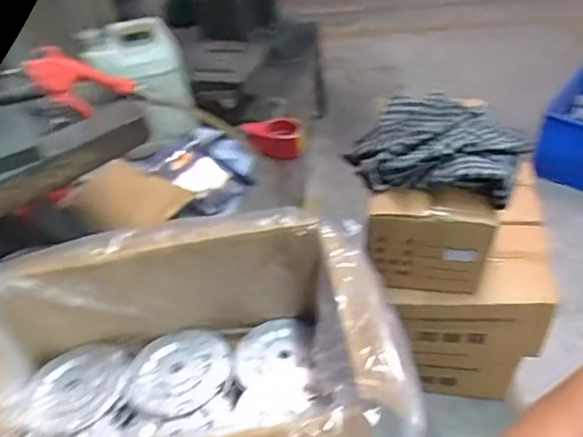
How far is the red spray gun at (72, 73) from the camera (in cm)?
64.3
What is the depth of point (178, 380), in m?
0.662
